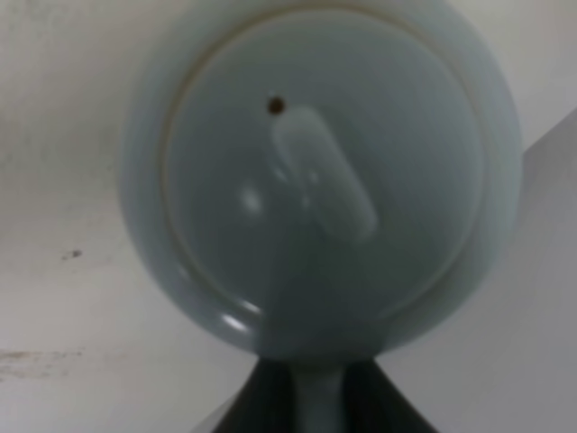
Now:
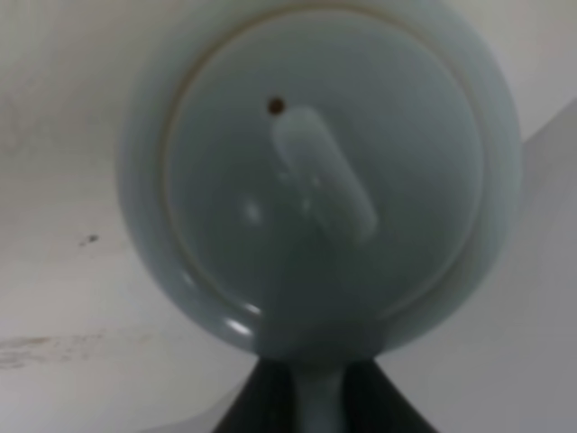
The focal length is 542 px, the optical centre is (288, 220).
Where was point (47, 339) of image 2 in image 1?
[27, 354]
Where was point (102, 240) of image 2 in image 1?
[85, 255]
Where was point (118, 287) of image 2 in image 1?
[99, 303]
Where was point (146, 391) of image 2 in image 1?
[124, 413]
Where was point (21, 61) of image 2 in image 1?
[16, 81]
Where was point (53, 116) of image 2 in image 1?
[44, 134]
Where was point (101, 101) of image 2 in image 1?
[90, 121]
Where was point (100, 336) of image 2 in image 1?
[80, 353]
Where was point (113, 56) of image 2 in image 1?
[102, 80]
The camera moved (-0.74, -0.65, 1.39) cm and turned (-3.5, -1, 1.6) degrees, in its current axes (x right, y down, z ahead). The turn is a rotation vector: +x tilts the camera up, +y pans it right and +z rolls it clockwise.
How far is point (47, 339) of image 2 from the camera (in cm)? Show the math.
Same point in image 1: (27, 354)
Lens distortion: small
Corrected for the turn = (27, 354) rotated by (3.5, 1, -1.6) degrees = (45, 325)
Parallax in y = 325 - 339 = -14 px
Pixels from centre = 325 - 220 = 105 px
Depth = (focal length · move down - pixels from centre · move ahead) / parallax = (542 · (-0.65) - 105 · 1.39) / (-14) = (-352.3 - 145.95) / (-14) = -498.25 / (-14) = 35.6 cm
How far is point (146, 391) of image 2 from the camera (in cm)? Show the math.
Same point in image 1: (124, 413)
Lens distortion: small
Corrected for the turn = (124, 413) rotated by (3.5, 1, -1.6) degrees = (142, 380)
Parallax in y = 380 - 391 = -11 px
Pixels from centre = 380 - 220 = 160 px
Depth = (focal length · move down - pixels from centre · move ahead) / parallax = (542 · (-0.65) - 160 · 1.39) / (-11) = (-352.3 - 222.4) / (-11) = -574.7 / (-11) = 52.2 cm
